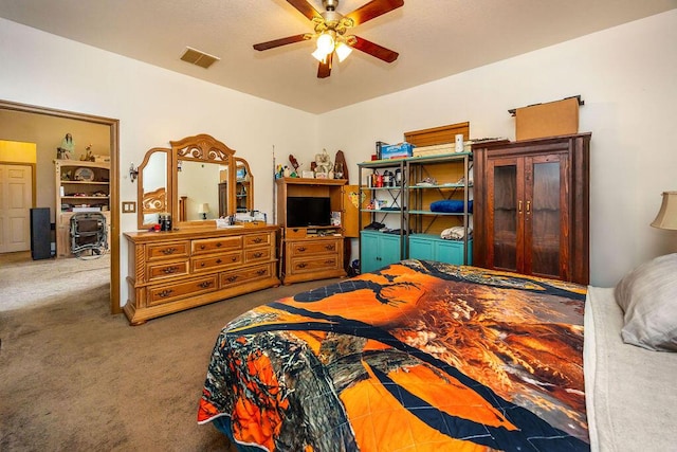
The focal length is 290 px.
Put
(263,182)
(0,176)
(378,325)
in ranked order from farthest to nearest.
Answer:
(0,176), (263,182), (378,325)

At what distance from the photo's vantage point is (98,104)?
2.99 m

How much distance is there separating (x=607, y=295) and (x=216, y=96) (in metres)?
4.33

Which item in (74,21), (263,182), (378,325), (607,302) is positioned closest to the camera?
(378,325)

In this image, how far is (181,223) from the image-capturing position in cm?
356

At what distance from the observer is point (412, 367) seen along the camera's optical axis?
0.89 m

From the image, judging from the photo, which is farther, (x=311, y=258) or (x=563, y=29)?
(x=311, y=258)

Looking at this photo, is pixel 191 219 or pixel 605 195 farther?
pixel 191 219

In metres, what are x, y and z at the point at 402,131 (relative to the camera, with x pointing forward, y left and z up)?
(4.05, -0.89, 1.30)

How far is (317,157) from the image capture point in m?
4.64

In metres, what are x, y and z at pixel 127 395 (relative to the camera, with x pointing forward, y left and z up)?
(1.82, 1.31, -1.05)

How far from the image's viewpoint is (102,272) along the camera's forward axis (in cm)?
485

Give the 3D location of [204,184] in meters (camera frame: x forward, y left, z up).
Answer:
(3.80, 1.74, 0.54)

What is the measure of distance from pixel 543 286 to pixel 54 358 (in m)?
3.46

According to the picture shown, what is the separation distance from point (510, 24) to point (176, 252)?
3834 mm

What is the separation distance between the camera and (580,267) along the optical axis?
2459 millimetres

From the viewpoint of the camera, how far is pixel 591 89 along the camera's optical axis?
2688 millimetres

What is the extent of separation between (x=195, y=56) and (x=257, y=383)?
11.0 feet

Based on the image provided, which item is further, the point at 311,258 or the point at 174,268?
the point at 311,258

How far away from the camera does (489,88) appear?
326cm

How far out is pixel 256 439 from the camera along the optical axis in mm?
991

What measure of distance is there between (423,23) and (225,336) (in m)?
2.78

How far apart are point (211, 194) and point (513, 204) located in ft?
11.6
